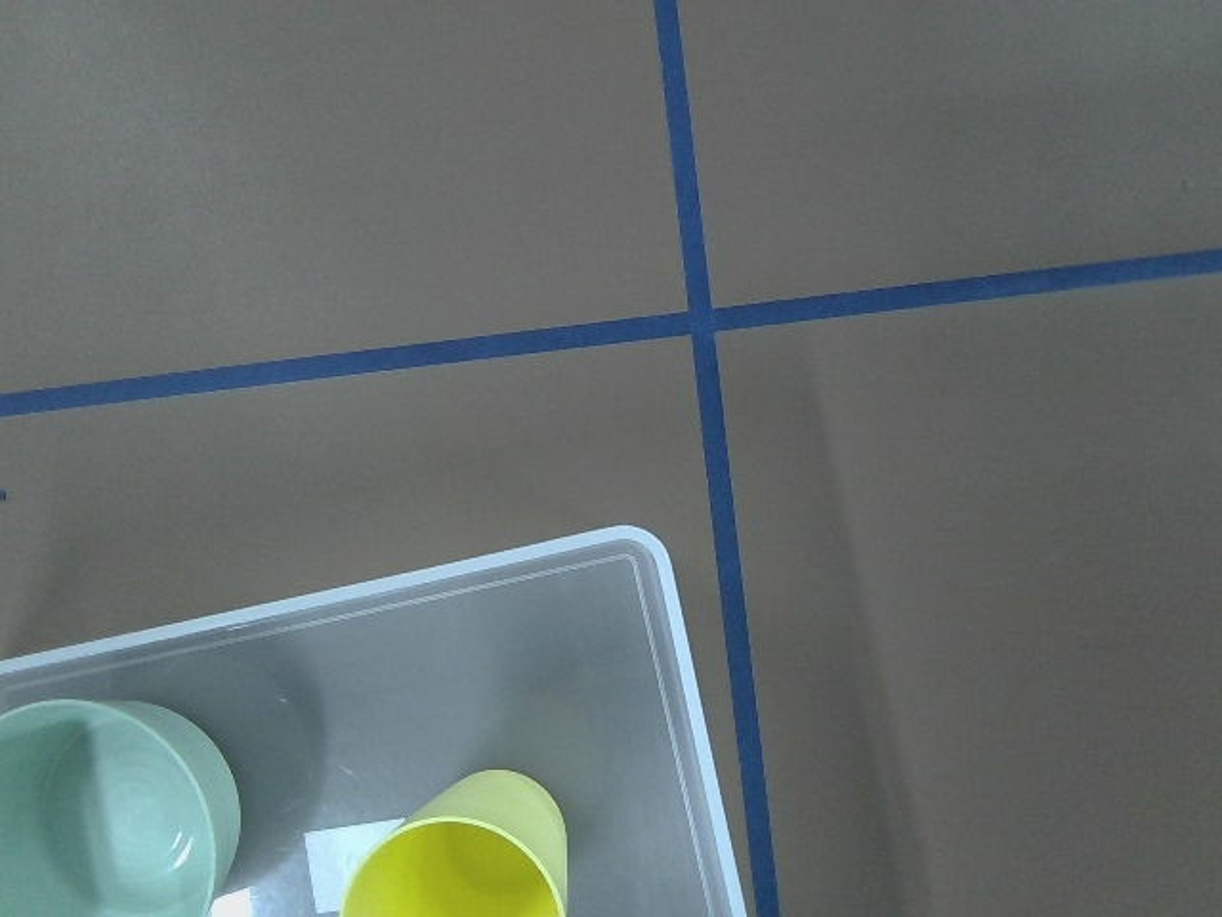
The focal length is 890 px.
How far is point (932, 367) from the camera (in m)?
0.37
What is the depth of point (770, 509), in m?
0.37
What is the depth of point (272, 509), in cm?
38.7
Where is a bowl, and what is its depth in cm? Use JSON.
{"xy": [104, 805], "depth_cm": 38.5}
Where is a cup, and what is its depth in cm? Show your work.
Pixel: (464, 856)
Opposite edges: (379, 843), (566, 843)
Size in the image = 566 - 379 = 187 px
Actual size ≈ 6.9 cm
Distance from the camera = focal length · actual size / size in the image = 890 · 6.9 / 187 = 32.8 cm
